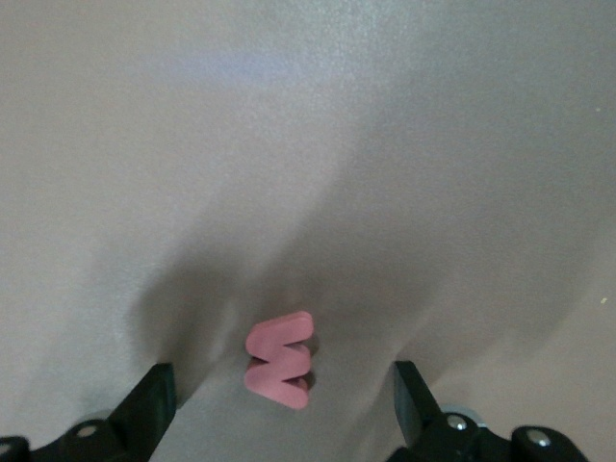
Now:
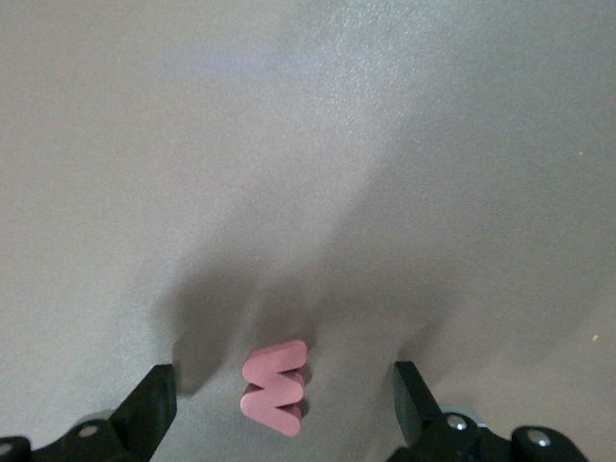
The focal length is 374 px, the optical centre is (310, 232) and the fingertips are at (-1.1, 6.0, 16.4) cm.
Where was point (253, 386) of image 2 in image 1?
[257, 360]
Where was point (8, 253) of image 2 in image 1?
out of view
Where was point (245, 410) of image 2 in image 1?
[249, 385]
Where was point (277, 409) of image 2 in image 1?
[283, 383]
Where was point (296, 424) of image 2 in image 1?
[303, 397]
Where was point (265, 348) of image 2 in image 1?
[267, 321]
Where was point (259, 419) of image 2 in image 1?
[264, 393]
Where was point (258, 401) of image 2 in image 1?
[262, 375]
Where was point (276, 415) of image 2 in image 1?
[282, 388]
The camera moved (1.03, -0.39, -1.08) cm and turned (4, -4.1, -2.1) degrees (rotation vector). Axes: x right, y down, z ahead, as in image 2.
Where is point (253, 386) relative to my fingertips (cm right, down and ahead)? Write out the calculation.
In image 1: (257, 360)
Lens distortion: small
Corrected for the turn = (257, 360) rotated by (-4, 4.1, 2.1) degrees = (278, 387)
Shift in x = 278 − 253 = 25 px
Pixels from centre = 278 − 310 = -32 px
Depth = (focal length × move right − pixels from centre × move ahead) ÷ shift = (374 × 1.03 − (-32) × (-1.08)) ÷ 25 = (385.22 − 34.56) ÷ 25 = 350.66 ÷ 25 = 14.0 cm
Right of the camera = (x − centre x) × depth ÷ focal length = (253 − 310) × 14.0 ÷ 374 = -2.1 cm
Down from the camera = (y − centre y) × depth ÷ focal length = (386 − 232) × 14.0 ÷ 374 = 5.8 cm
Offset = (right, down, depth) − fingertips = (-2.1, 5.8, 14.0) − (-1.1, 6.0, 16.4) = (-1.0, -0.2, -2.4) cm
Between the fingers? yes
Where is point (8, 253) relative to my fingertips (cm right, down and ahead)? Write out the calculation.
In image 1: out of view, so can't triangulate
Depth by eye ≈ 15.0 cm
Right of the camera ≈ -12.3 cm
Down from the camera ≈ 0.9 cm
Offset = (right, down, depth) − fingertips = (-12.3, 0.9, 15.0) − (-1.1, 6.0, 16.4) = (-11.2, -5.1, -1.4) cm
Between the fingers? no
